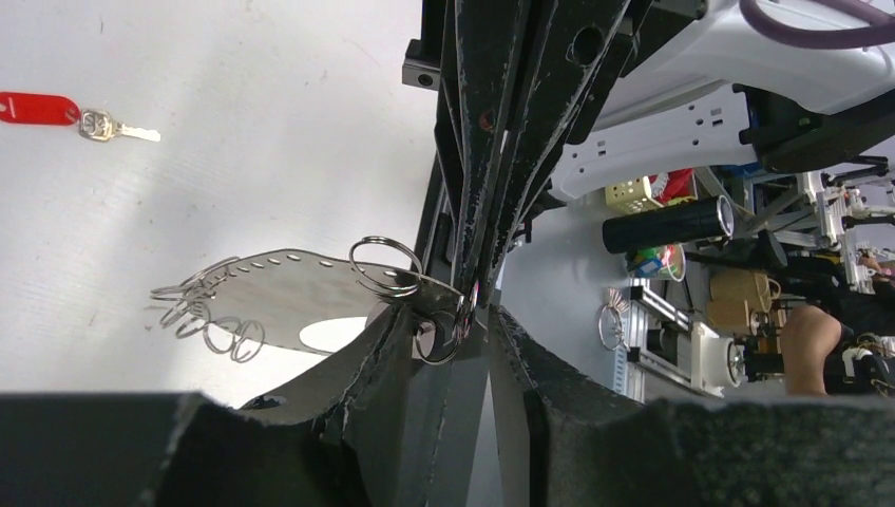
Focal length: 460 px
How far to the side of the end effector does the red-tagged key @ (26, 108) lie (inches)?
left by 12.1in
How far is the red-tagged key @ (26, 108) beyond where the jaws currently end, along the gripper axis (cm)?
20.9cm
